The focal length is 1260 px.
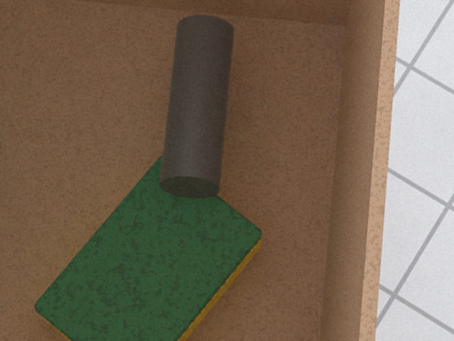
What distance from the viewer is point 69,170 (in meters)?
0.618

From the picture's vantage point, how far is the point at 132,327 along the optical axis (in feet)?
1.859

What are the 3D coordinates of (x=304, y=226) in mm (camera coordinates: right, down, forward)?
(38, 27, 610)

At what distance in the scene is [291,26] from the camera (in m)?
0.637

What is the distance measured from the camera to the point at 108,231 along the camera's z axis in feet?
1.898

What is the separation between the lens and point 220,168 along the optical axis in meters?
0.571

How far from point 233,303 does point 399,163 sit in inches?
4.26

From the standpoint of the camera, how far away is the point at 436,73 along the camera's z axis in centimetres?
63.4

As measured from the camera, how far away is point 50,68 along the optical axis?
632mm

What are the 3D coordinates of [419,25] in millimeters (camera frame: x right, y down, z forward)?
(98, -74, 641)

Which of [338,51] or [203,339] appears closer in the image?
[203,339]

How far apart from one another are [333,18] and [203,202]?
12.1cm

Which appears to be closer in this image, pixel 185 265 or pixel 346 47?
pixel 185 265

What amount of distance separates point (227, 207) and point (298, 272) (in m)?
0.052

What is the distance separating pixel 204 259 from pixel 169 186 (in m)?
0.037

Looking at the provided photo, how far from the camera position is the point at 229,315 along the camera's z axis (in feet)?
1.964

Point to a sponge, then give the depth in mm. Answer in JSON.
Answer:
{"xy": [150, 268], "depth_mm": 574}
